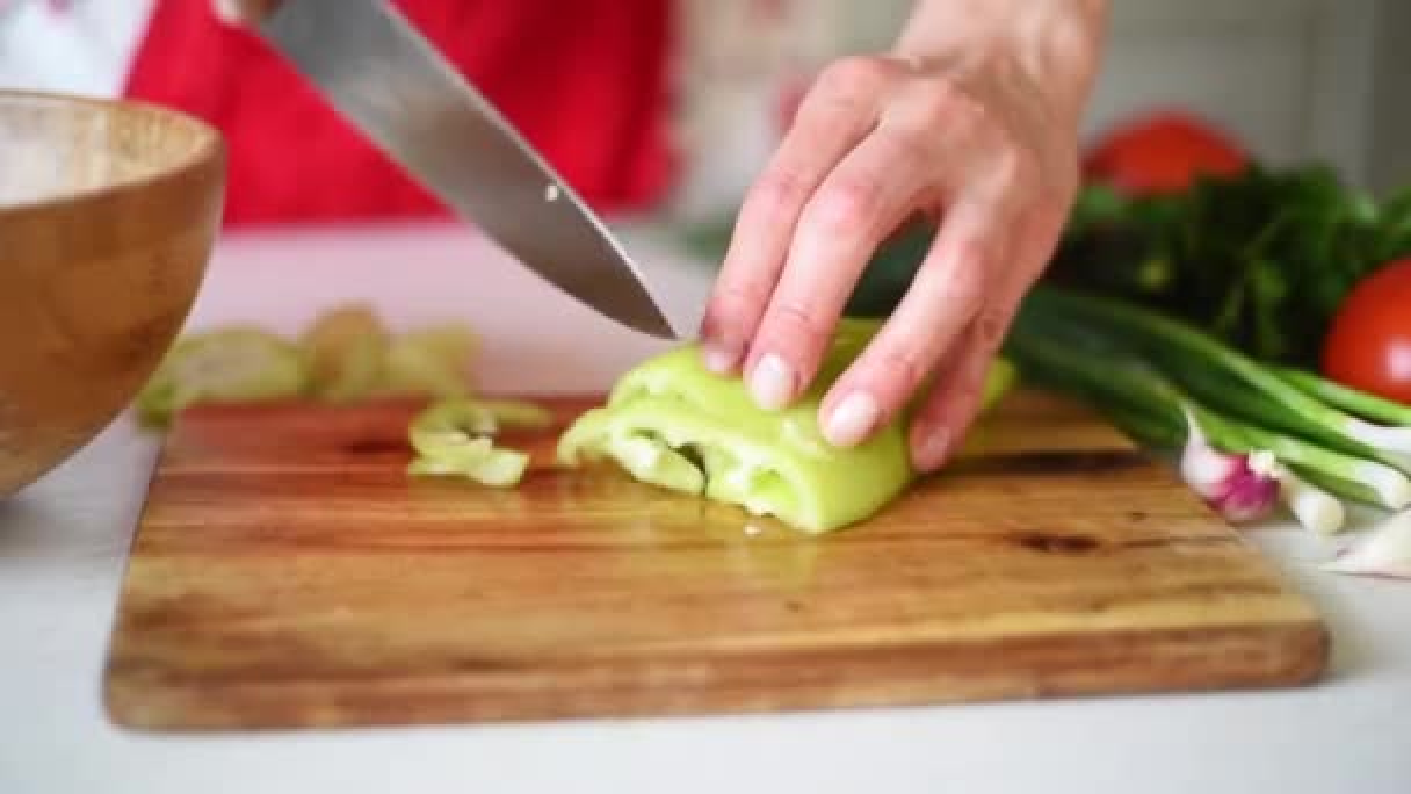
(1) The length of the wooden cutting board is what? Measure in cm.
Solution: 29.0 centimetres
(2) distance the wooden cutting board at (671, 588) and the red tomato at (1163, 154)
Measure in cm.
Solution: 59.3 centimetres
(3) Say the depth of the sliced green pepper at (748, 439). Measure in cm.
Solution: 66.2 centimetres
